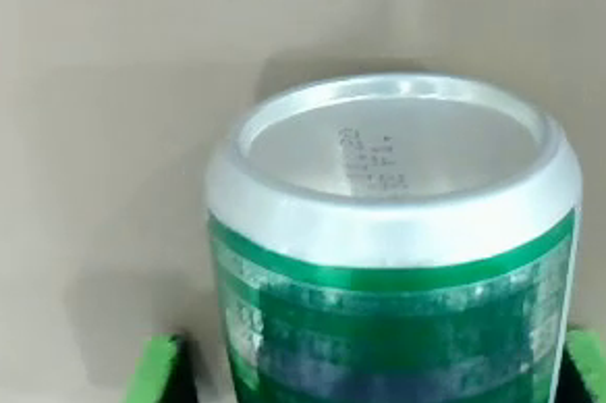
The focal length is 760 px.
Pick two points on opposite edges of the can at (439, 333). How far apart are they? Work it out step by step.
Physical span ≈ 4.8 cm
Edges: (225, 333), (563, 333)
Span in the image = 563 − 225 = 338 px
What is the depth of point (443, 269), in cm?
8.8
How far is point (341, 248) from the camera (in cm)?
8.9
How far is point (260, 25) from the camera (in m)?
0.127
